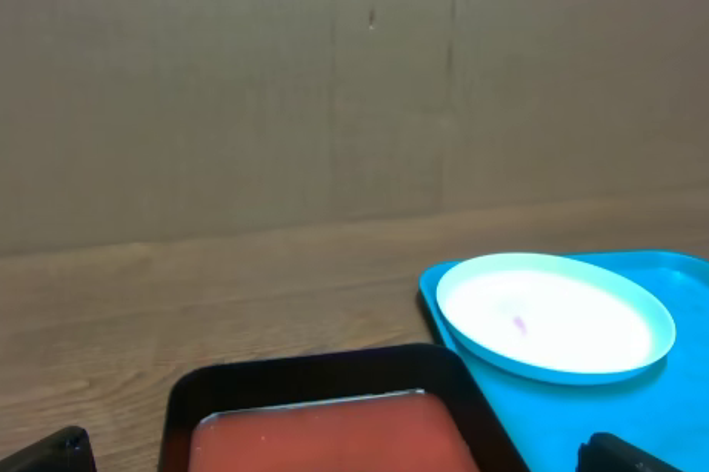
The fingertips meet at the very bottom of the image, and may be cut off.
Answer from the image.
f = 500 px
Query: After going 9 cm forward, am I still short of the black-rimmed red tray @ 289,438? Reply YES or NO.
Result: YES.
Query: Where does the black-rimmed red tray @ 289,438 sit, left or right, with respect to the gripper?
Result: Left.
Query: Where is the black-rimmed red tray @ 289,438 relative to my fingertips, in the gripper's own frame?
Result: Left by 3.0 cm, then down by 15.8 cm, then forward by 16.7 cm.
